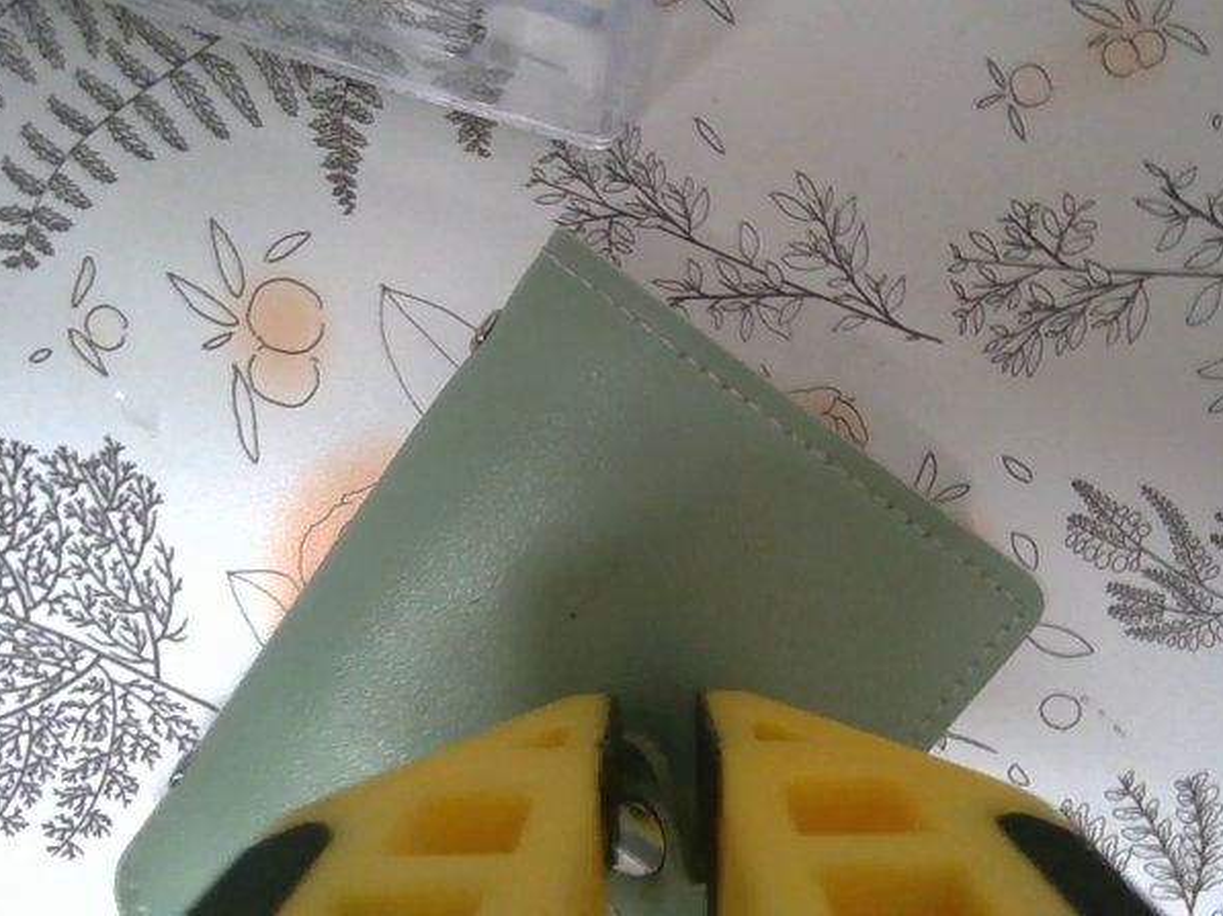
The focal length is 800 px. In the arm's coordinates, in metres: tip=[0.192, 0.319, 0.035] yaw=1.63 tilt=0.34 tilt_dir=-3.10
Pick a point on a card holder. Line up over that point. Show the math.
Card holder: pixel (605, 611)
Spot straight below the gripper: (659, 728)
Offset right in the picture ≈ -0.006 m
Offset up in the picture ≈ 0.014 m
Picture right, in the arm's axes = (cos(yaw), sin(yaw)) = (cos(1.63), sin(1.63)) = (-0.059, 0.998)
Picture up, in the arm's axes = (-sin(yaw), cos(yaw)) = (-0.998, -0.059)
Move = offset right * picture right + offset up * picture up = -0.006 * (-0.059, 0.998) + 0.014 * (-0.998, -0.059) = (-0.014, -0.007) m
Target = tip + move = (0.192, 0.319) + (-0.014, -0.007) = (0.178, 0.312) m
Distance to move = sqrt((-0.014)^2 + (-0.007)^2) = 0.016 m
Lined up to begin with (within 0.02 m)? 0.016 < 0.02, so yes
